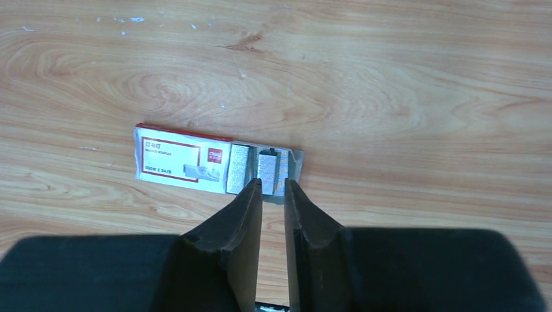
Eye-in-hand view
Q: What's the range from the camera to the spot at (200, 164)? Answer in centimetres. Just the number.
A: 19.3
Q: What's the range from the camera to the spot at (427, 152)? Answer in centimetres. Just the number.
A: 18.8
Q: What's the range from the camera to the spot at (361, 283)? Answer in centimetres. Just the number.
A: 3.0
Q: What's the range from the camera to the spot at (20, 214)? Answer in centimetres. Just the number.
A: 23.3
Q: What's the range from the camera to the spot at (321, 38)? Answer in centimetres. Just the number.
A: 17.4
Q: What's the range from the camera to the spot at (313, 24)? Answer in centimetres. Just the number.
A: 17.3
